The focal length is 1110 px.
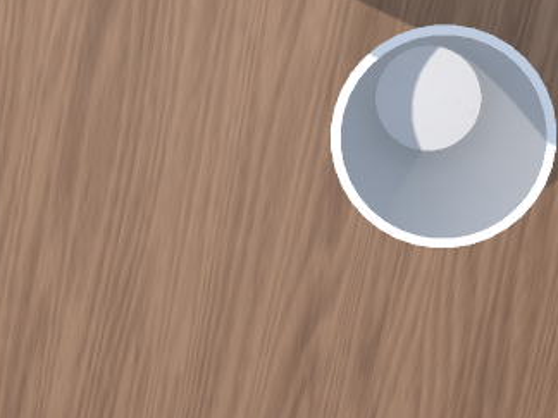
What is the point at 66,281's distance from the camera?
0.48m

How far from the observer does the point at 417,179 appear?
40.5 centimetres

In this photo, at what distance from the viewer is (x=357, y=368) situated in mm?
474

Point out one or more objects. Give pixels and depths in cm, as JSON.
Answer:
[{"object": "cup", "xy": [443, 136], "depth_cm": 44.6}]

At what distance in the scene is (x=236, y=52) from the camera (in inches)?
17.74

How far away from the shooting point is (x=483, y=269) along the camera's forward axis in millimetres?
460

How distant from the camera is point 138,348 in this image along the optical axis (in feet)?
1.58

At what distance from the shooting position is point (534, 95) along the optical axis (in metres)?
0.34

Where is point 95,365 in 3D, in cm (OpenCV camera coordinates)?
(-7.8, 6.7, 48.4)

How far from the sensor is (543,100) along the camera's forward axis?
332 millimetres

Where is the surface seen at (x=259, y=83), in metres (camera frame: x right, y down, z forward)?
(-0.008, -0.051, 0.452)
